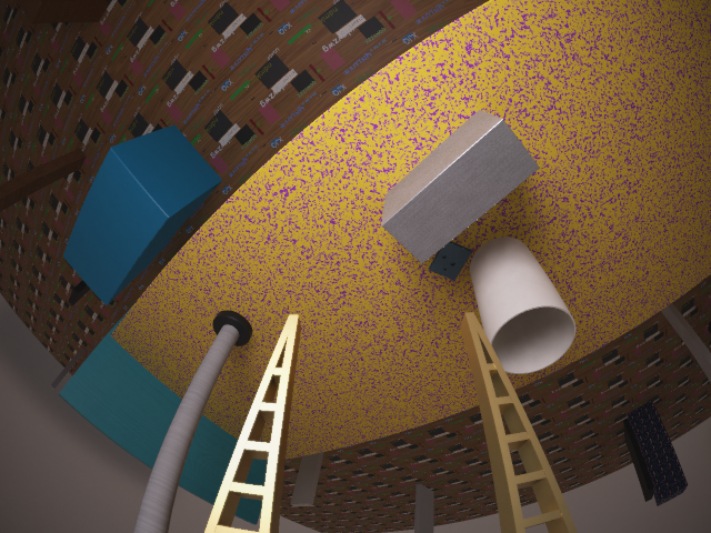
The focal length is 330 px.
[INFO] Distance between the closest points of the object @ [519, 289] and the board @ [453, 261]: 8 mm
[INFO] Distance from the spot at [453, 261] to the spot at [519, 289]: 165 mm
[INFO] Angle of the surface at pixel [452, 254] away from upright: 89°
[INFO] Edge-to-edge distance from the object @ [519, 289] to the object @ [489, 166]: 95 mm
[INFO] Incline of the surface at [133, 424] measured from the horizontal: 90°
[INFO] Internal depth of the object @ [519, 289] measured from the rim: 180 mm
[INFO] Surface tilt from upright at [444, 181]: 90°
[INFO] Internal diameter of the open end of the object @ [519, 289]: 117 mm
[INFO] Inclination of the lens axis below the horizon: 58°
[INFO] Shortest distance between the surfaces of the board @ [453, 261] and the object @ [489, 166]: 46 mm
